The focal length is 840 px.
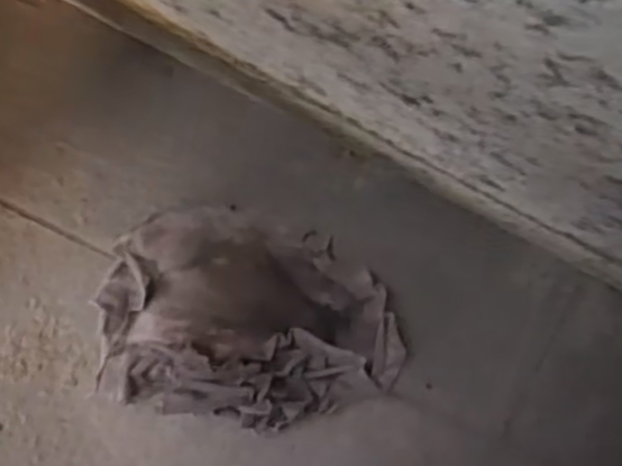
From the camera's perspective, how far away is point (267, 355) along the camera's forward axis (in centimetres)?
47.1

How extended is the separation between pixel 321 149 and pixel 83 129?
5.37 inches

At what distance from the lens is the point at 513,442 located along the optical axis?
49.0 cm

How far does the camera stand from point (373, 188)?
1.626 ft

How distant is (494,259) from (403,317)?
0.063 metres

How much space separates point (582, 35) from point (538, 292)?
0.353 metres

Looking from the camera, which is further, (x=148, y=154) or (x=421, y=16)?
(x=148, y=154)

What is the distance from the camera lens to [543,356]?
19.28 inches

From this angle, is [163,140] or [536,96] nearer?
[536,96]

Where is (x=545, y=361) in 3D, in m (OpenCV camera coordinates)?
(0.140, 0.076, 0.491)

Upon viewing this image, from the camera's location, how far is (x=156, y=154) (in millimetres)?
495

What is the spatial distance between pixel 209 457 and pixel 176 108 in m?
0.205

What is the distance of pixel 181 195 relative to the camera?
49.3cm

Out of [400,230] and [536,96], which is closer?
[536,96]

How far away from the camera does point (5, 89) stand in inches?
19.60

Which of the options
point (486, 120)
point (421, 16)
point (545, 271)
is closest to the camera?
point (421, 16)

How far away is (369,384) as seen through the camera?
477mm

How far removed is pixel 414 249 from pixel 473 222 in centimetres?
3.8

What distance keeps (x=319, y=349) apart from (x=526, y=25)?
0.332 meters

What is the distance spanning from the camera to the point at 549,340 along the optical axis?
49.0 cm

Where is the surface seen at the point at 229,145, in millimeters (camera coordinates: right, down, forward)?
(-46, -50, 494)

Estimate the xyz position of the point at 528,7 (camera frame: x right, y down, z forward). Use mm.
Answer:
(40, -41, 153)

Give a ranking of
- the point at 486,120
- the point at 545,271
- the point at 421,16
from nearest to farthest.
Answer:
the point at 421,16 < the point at 486,120 < the point at 545,271
